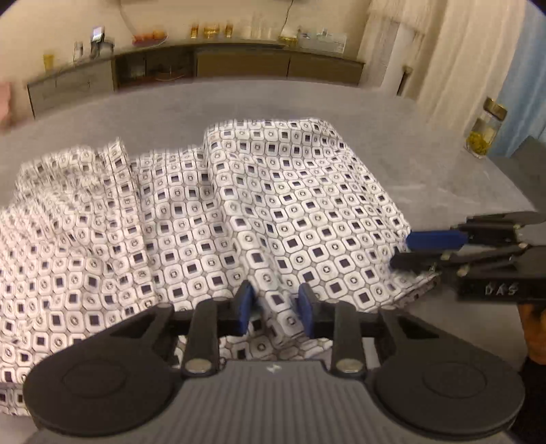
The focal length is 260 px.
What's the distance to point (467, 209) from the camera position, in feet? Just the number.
0.9
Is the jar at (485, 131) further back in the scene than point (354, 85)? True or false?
false
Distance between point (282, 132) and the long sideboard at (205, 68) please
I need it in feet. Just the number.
4.4
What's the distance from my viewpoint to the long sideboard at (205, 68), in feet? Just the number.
4.0
